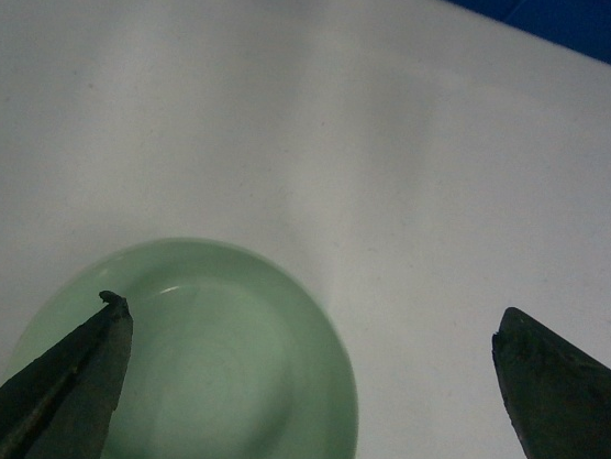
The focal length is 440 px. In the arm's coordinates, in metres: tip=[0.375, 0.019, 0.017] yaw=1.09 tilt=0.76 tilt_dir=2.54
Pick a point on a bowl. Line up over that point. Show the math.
Bowl: at (234, 372)
Where the gripper would land: (274, 315)
Gap right in the image ≈ -0.017 m
Gap up in the image ≈ -0.024 m
Image right, in the arm's axes = (cos(yaw), sin(yaw)) = (cos(1.09), sin(1.09)) = (0.462, 0.887)
Image up, in the arm's axes = (-sin(yaw), cos(yaw)) = (-0.887, 0.462)
Move = gap right * image right + gap up * image up = -0.017 * (0.462, 0.887) + (-0.024) * (-0.887, 0.462) = (0.013, -0.026) m
Goal = tip + move = (0.375, 0.019) + (0.013, -0.026) = (0.388, -0.007) m
Length of the move = sqrt(0.013^2 + (-0.026)^2) = 0.029 m
Lined up before the move (within 0.02 m)? 0.029 >= 0.02, so no
